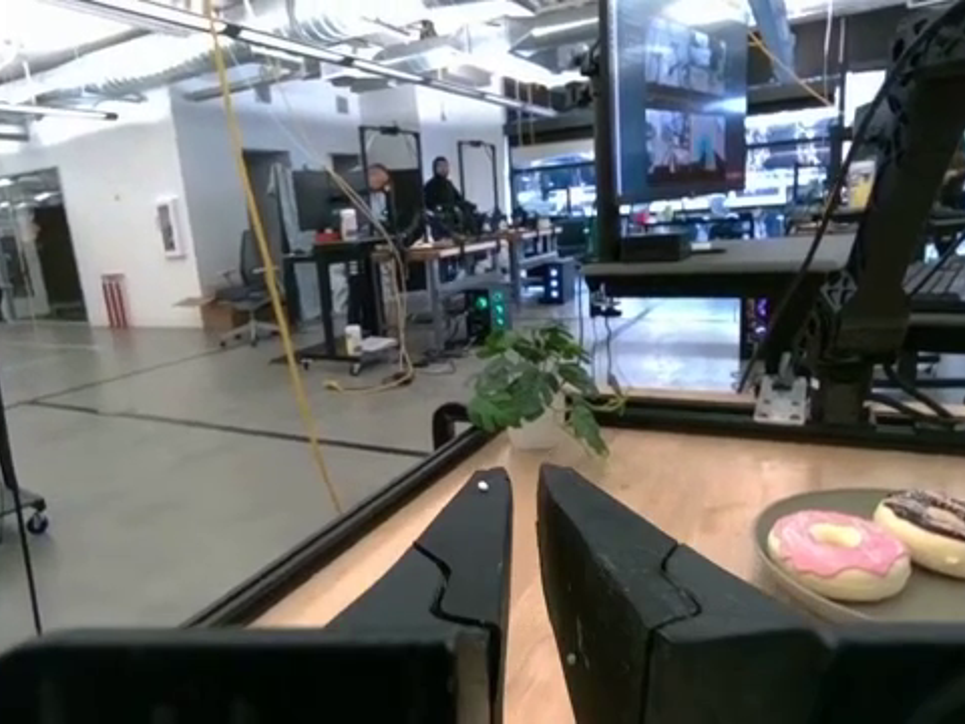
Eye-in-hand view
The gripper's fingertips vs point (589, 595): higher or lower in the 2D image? Higher.
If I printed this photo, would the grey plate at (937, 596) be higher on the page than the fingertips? No.
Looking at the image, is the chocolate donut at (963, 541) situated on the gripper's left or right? Right.
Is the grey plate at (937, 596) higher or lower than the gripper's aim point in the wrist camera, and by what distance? Down 218 millimetres.
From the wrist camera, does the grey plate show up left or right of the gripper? Right.
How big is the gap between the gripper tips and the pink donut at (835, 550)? ~393 millimetres.
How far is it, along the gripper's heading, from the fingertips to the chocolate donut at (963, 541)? ~249 millimetres.
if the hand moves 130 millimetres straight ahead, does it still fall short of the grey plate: Yes.
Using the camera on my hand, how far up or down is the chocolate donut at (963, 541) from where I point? Down 186 millimetres.
